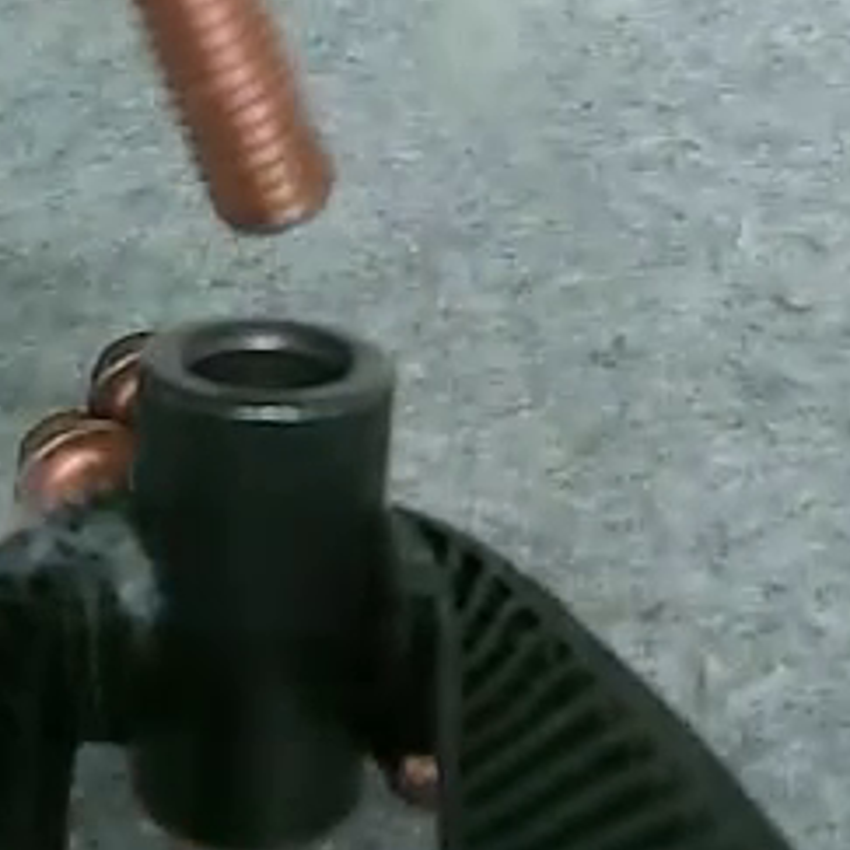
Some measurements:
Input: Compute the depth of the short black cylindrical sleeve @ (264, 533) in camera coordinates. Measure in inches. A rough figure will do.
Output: Looks like 4 inches.
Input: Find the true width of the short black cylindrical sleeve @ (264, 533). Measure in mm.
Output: 17 millimeters or so.
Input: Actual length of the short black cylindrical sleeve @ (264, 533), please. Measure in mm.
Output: Around 38 millimeters, longest side.
